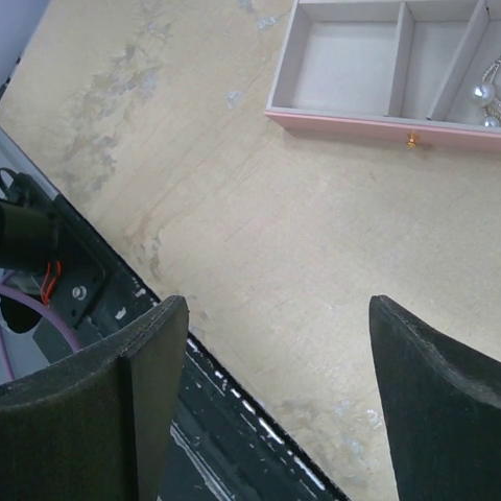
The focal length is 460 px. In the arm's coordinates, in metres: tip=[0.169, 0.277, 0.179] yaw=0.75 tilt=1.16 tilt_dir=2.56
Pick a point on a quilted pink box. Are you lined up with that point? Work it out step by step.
Quilted pink box: at (385, 60)
Where the gripper would land if lowered straight down: (403, 327)
Error right in the image ~ 0.000 m
Error up in the image ~ 0.190 m
Image right, in the arm's axes = (cos(yaw), sin(yaw)) = (cos(0.75), sin(0.75)) = (0.732, 0.682)
Image up, in the arm's axes = (-sin(yaw), cos(yaw)) = (-0.682, 0.732)
Move = error right * image right + error up * image up = 0.000 * (0.732, 0.682) + 0.190 * (-0.682, 0.732) = (-0.130, 0.139) m
Target = tip + move = (0.169, 0.277) + (-0.130, 0.139) = (0.039, 0.416) m
Length of the move = sqrt((-0.130)**2 + 0.139**2) = 0.190 m
Lined up (within 0.02 m)? 0.190 >= 0.02, so no
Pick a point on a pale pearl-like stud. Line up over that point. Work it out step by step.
Pale pearl-like stud: at (483, 89)
Where the gripper would land if lowered straight down: (403, 327)
Error right in the image ~ 0.063 m
Error up in the image ~ 0.142 m
Image right, in the arm's axes = (cos(yaw), sin(yaw)) = (cos(0.75), sin(0.75)) = (0.732, 0.682)
Image up, in the arm's axes = (-sin(yaw), cos(yaw)) = (-0.682, 0.732)
Move = error right * image right + error up * image up = 0.063 * (0.732, 0.682) + 0.142 * (-0.682, 0.732) = (-0.051, 0.147) m
Target = tip + move = (0.169, 0.277) + (-0.051, 0.147) = (0.118, 0.424) m
Length of the move = sqrt((-0.051)**2 + 0.147**2) = 0.156 m
Lined up before moving (within 0.02 m)? 0.156 >= 0.02, so no
